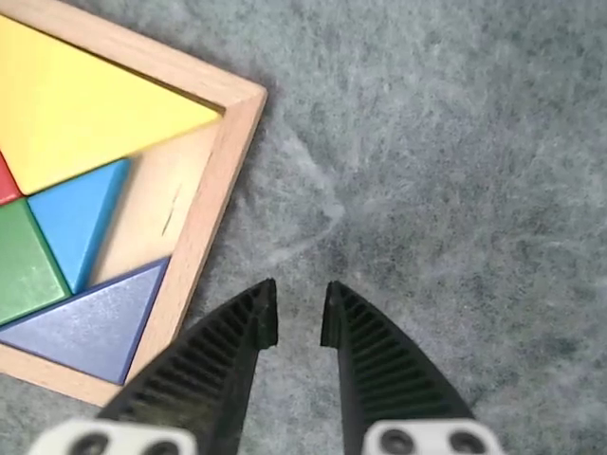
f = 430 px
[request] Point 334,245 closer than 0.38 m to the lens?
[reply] yes
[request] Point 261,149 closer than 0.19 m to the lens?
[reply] yes
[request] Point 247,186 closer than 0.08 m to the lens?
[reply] no
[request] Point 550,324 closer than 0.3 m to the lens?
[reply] yes
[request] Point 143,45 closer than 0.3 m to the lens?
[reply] yes
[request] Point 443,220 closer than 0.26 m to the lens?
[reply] yes
